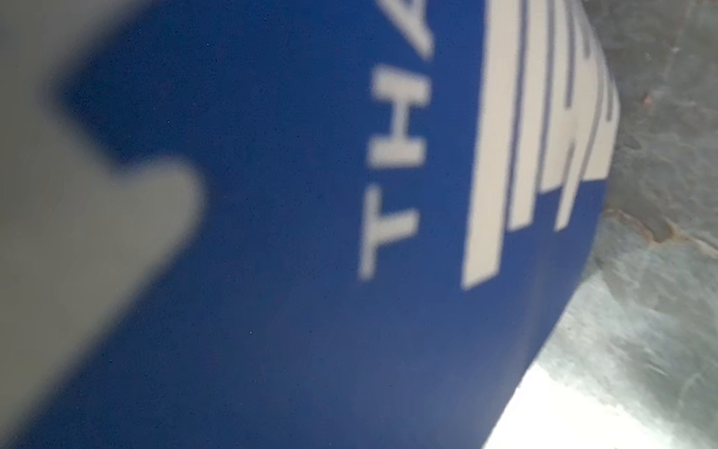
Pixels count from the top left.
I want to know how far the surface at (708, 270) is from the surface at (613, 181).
28 millimeters
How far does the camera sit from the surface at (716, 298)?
105 millimeters
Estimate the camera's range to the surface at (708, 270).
105 millimeters
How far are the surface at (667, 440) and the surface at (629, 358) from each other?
20 millimeters
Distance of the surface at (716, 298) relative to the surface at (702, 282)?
4 millimeters
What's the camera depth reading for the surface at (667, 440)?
114 millimeters
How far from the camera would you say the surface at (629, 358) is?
117 millimeters
